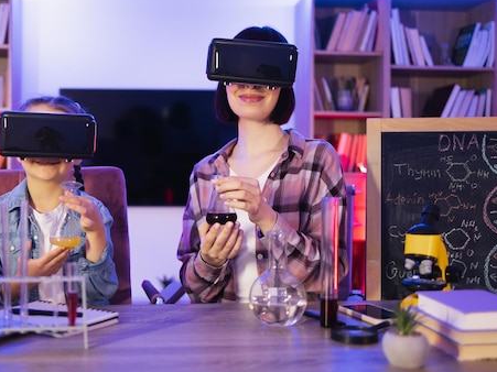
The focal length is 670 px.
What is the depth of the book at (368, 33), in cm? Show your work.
Edges: (373, 10), (363, 52)
Real size ≈ 27.1 cm
Size in pixels = √((373 - 363)² + (52 - 10)²) = 43 px
Depth = focal length · real size / size in pixels = 670 · 27.1 / 43 = 422.3 cm
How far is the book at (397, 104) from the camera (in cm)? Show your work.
Edges: (394, 86), (397, 117)
Real size ≈ 19.7 cm
Size in pixels = √((397 - 394)² + (117 - 86)²) = 31 px
Depth = focal length · real size / size in pixels = 670 · 19.7 / 31 = 425.8 cm
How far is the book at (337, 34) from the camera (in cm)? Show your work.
Edges: (343, 12), (329, 51)
Real size ≈ 26.3 cm
Size in pixels = √((343 - 329)² + (51 - 12)²) = 41 px
Depth = focal length · real size / size in pixels = 670 · 26.3 / 41 = 429.8 cm
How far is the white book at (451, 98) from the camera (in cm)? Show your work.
Edges: (458, 84), (443, 117)
Real size ≈ 23.1 cm
Size in pixels = √((458 - 443)² + (117 - 84)²) = 36 px
Depth = focal length · real size / size in pixels = 670 · 23.1 / 36 = 429.9 cm
